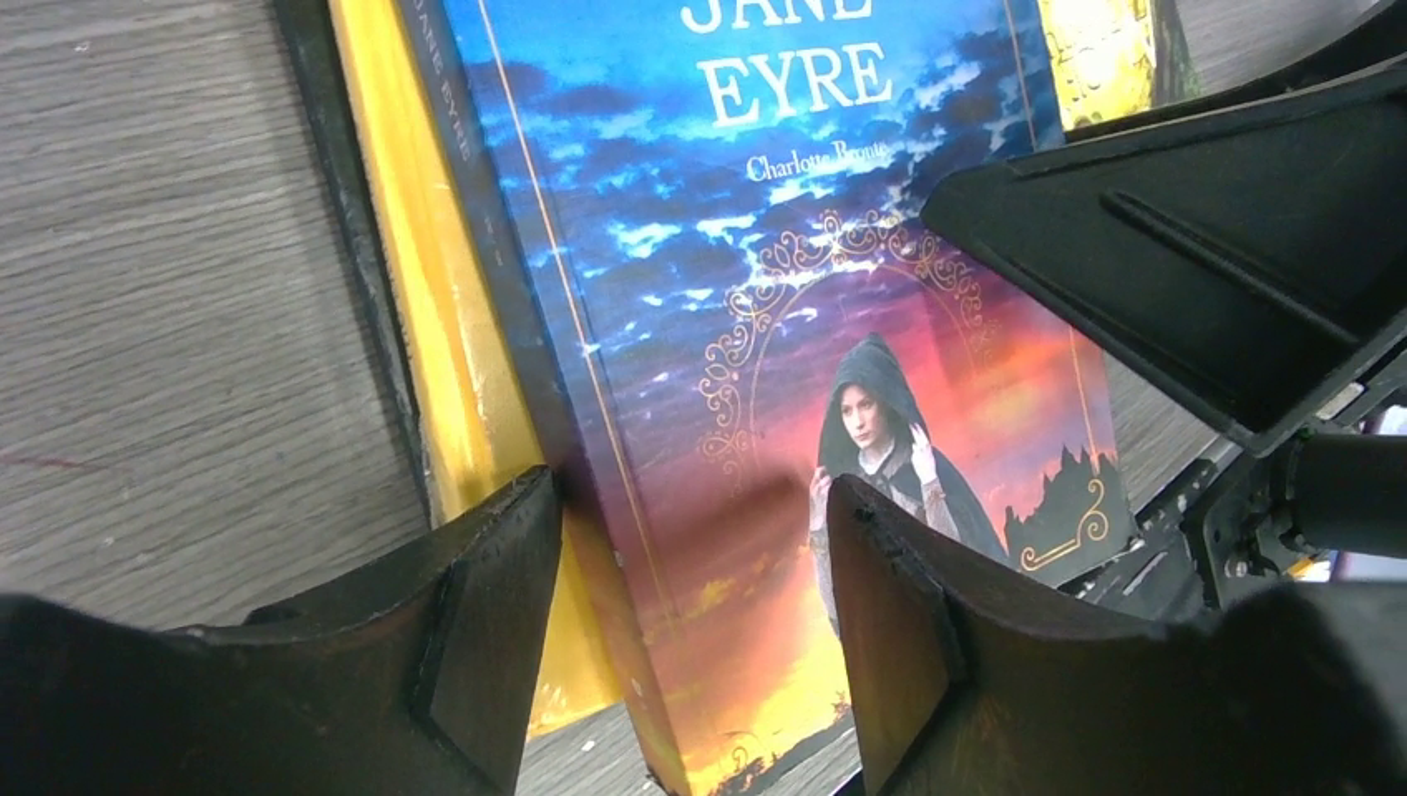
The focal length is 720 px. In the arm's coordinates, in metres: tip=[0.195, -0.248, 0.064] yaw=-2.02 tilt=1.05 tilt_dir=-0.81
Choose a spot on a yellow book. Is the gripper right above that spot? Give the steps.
Yellow book: pixel (481, 440)
Going straight down, the gripper lands at: (691, 488)
Offset right in the image: about -0.038 m
Offset up in the image: about 0.009 m
Image right, in the arm's axes = (cos(yaw), sin(yaw)) = (cos(-2.02), sin(-2.02)) = (-0.434, -0.901)
Image up, in the arm's axes = (-sin(yaw), cos(yaw)) = (0.901, -0.434)
Move = offset right * image right + offset up * image up = -0.038 * (-0.434, -0.901) + 0.009 * (0.901, -0.434) = (0.025, 0.030) m
New position = tip + move = (0.195, -0.248) + (0.025, 0.030) = (0.220, -0.218) m
Length of the move = sqrt(0.025^2 + 0.030^2) = 0.039 m
Lined up (within 0.02 m)? 0.039 >= 0.02, so no
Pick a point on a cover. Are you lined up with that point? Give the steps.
Cover: pixel (701, 148)
Going straight down, the gripper lands at: (691, 488)
Offset right in the image: about -0.004 m
Offset up in the image: about 0.067 m
Image right, in the arm's axes = (cos(yaw), sin(yaw)) = (cos(-2.02), sin(-2.02)) = (-0.434, -0.901)
Image up, in the arm's axes = (-sin(yaw), cos(yaw)) = (0.901, -0.434)
Move = offset right * image right + offset up * image up = -0.004 * (-0.434, -0.901) + 0.067 * (0.901, -0.434) = (0.062, -0.025) m
New position = tip + move = (0.195, -0.248) + (0.062, -0.025) = (0.257, -0.273) m
Length of the move = sqrt(0.062^2 + (-0.025)^2) = 0.067 m
Lined up (within 0.02 m)? 0.067 >= 0.02, so no
